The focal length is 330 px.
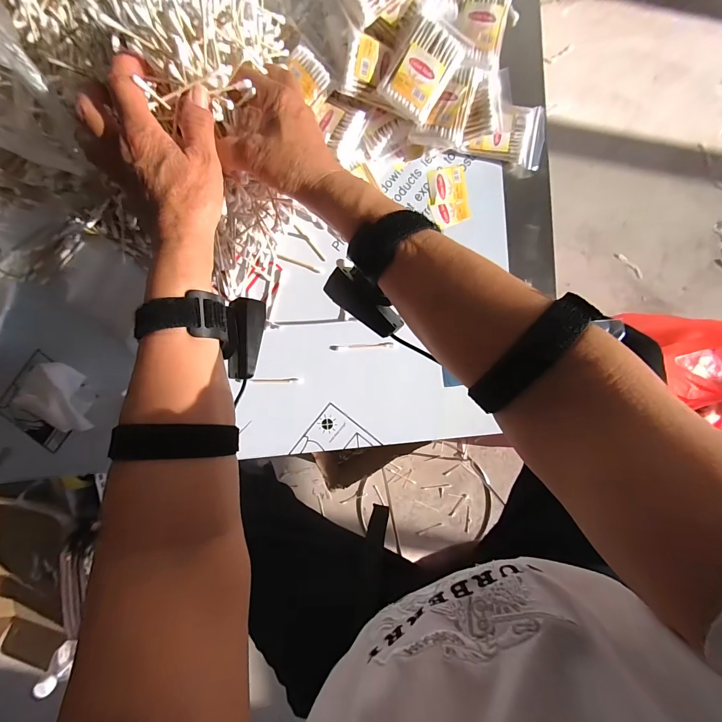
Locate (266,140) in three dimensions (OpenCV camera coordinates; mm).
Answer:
(-70, -164, 246)

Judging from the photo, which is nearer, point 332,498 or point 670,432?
point 670,432

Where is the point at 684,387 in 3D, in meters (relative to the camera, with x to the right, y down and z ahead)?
(0.482, 0.040, 0.494)

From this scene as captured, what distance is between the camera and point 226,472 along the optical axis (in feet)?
0.750

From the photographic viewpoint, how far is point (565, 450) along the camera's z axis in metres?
0.165

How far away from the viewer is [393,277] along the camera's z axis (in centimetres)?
22.7

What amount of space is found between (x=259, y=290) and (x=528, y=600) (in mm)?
372

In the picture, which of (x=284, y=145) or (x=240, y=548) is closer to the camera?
(x=240, y=548)

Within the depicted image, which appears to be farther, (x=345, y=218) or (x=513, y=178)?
(x=513, y=178)

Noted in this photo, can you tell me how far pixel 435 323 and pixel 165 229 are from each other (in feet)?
0.663

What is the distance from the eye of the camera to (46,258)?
15.26 inches

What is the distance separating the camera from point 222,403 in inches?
9.37

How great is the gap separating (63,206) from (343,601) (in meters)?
0.545

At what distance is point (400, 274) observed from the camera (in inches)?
8.76

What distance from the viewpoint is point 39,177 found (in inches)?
14.19

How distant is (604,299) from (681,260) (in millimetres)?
204

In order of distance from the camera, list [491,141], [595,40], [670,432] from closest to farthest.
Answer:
[670,432] < [491,141] < [595,40]

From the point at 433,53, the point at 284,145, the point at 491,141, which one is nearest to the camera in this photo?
the point at 284,145

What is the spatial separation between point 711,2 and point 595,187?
55.7 cm

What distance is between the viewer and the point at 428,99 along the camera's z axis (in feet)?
1.108

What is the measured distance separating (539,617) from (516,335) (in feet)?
0.488

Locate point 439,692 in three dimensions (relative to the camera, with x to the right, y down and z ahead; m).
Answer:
(0.038, 0.160, 0.159)

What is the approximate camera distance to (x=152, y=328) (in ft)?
0.748
